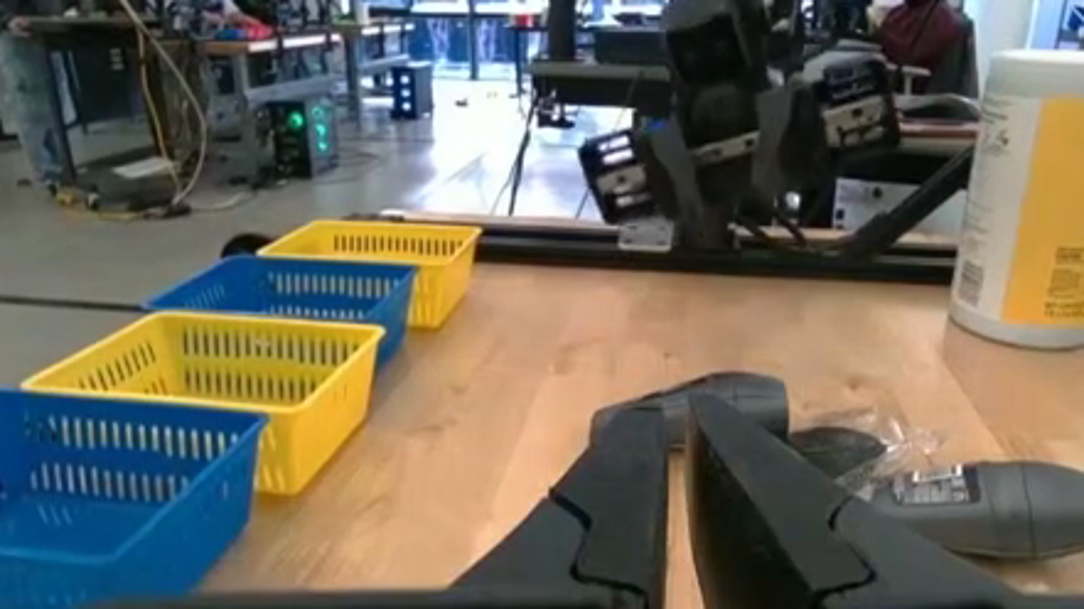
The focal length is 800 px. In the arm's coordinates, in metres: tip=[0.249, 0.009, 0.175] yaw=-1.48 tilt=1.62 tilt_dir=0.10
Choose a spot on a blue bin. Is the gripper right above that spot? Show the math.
Blue bin: at (55, 504)
Spot straight below the gripper: below the picture
Gap right in the picture ≈ -0.277 m
Gap up in the picture ≈ 0.240 m
Picture right, in the arm's axes = (cos(yaw), sin(yaw)) = (cos(-1.48), sin(-1.48)) = (0.091, -0.996)
Picture up, in the arm's axes = (-sin(yaw), cos(yaw)) = (0.996, 0.091)
Move = gap right × picture right + gap up × picture up = -0.277 × (0.091, -0.996) + 0.240 × (0.996, 0.091) = (0.214, 0.298) m
New position = tip + move = (0.249, 0.009) + (0.214, 0.298) = (0.463, 0.307) m
Distance to move = √(0.214² + 0.298²) = 0.367 m
Lined up (within 0.02 m)? 0.367 ≥ 0.02, so no
